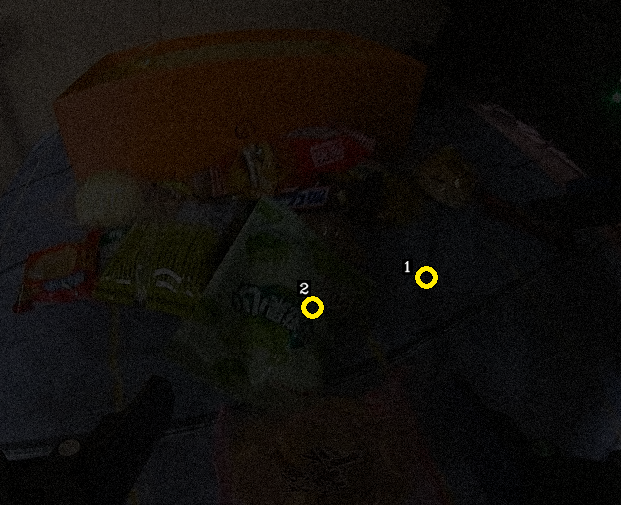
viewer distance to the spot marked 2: 17.1 centimetres.
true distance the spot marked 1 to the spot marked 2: 10.1 centimetres.
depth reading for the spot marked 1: 22.8 centimetres.
